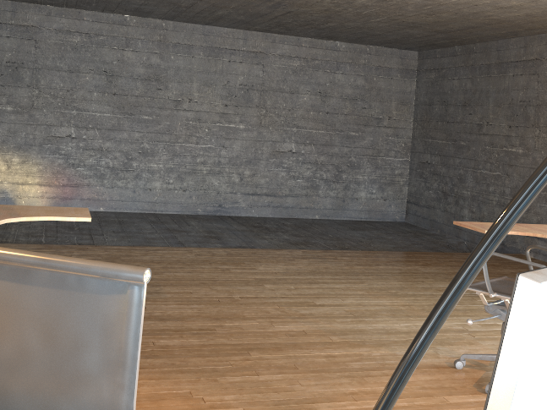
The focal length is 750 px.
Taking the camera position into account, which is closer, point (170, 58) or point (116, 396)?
point (116, 396)

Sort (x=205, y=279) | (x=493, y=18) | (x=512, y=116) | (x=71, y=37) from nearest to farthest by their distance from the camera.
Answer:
(x=205, y=279) < (x=493, y=18) < (x=512, y=116) < (x=71, y=37)

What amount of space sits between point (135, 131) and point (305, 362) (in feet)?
21.2

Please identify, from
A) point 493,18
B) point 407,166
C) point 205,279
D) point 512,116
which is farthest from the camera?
point 407,166

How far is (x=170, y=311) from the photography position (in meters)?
5.02

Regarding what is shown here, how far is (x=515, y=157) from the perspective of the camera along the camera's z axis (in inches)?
338

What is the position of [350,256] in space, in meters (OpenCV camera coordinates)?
(0.77, 0.51, 7.52)

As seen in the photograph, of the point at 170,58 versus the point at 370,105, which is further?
the point at 370,105

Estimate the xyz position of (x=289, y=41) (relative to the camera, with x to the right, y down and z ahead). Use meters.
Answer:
(0.22, -2.32, 10.46)

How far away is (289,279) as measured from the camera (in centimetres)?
625

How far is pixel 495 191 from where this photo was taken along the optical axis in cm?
898

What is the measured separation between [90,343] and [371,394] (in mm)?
2618

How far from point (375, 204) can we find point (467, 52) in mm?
2713

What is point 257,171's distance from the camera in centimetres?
1058

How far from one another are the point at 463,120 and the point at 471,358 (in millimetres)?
6049

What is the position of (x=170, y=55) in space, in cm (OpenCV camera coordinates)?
(-140, -202, 1003)

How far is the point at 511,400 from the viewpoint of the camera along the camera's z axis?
864 millimetres

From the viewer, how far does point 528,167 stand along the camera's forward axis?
834 cm

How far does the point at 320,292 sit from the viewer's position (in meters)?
5.83

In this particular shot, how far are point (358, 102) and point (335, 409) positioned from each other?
780cm

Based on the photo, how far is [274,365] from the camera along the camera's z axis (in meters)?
4.08

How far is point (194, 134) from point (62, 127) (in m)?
1.69

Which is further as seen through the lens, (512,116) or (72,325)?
(512,116)
